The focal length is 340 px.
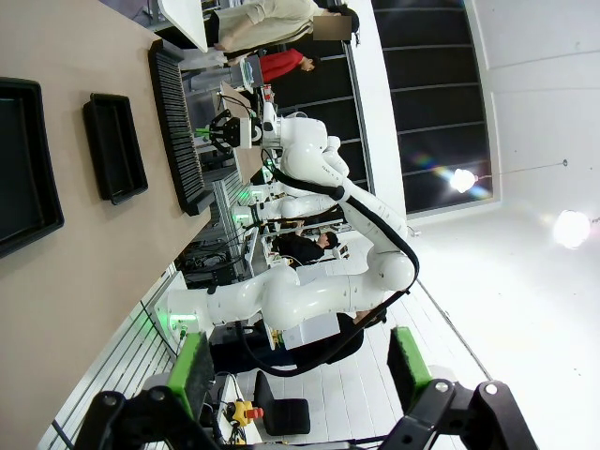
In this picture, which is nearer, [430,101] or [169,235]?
[169,235]

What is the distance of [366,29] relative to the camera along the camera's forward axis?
4512mm

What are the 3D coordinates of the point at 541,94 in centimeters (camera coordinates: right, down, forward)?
(326.0, -183.4, 349.6)

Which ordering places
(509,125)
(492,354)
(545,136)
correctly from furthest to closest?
(509,125), (545,136), (492,354)

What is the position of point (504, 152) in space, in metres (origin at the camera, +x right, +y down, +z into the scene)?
(3.330, -1.261, 4.736)

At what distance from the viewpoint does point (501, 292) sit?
11.143 ft

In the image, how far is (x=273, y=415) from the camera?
247.9cm

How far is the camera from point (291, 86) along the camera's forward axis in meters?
4.894

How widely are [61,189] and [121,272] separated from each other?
187 millimetres

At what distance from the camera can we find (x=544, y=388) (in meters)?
2.079

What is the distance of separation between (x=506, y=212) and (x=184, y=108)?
18.221 ft

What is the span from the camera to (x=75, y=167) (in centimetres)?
42.7

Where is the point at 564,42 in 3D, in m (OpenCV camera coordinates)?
(3.204, -2.268, 2.709)

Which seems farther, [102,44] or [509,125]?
[509,125]

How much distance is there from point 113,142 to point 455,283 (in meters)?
4.069

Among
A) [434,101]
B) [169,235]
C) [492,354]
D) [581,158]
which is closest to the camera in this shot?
[169,235]

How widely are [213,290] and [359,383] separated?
7.953ft

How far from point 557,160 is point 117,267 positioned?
4.941 metres

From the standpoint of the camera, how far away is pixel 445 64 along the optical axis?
4.699 meters

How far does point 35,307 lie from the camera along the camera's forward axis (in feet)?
0.988

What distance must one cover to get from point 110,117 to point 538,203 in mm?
5331

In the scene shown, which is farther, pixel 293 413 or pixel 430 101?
pixel 430 101

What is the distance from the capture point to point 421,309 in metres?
3.625
